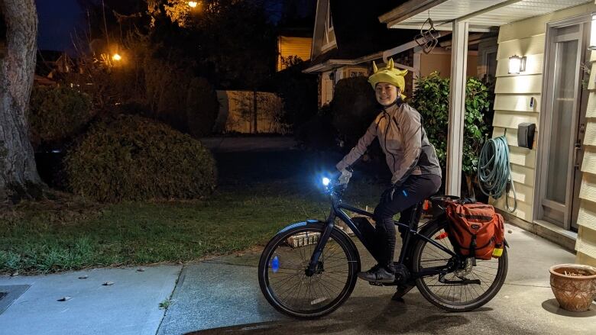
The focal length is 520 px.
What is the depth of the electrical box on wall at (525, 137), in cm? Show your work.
Endpoints: (527, 122), (527, 148)
Actual size ~ 31.7 cm
Size in pixels = 148 - 122 = 26 px
Depth = focal length * actual size / size in pixels = 520 * 31.7 / 26 = 634.0 cm
